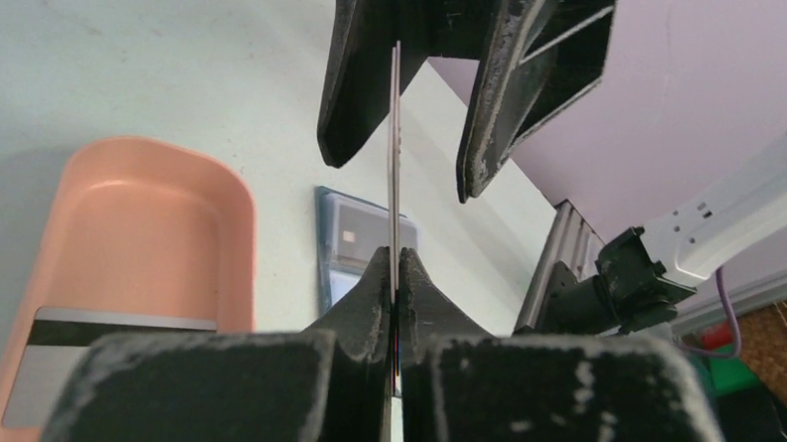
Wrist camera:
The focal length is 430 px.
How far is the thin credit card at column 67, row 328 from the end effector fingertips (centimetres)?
18.1
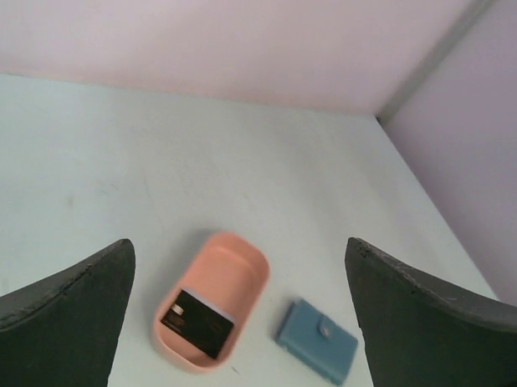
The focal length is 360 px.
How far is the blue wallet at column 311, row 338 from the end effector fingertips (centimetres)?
39.8
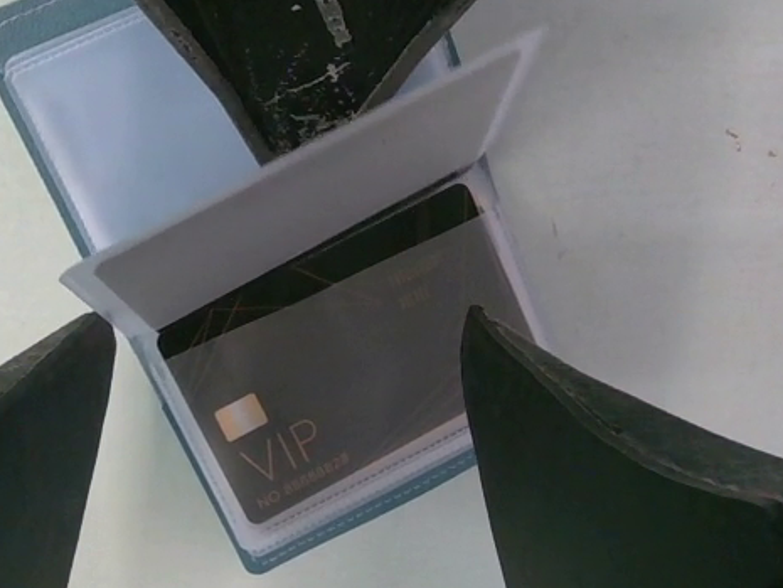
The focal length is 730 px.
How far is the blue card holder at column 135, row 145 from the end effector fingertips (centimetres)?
5.3
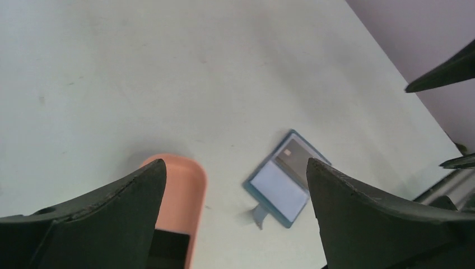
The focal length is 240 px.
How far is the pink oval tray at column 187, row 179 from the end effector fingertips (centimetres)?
26.0
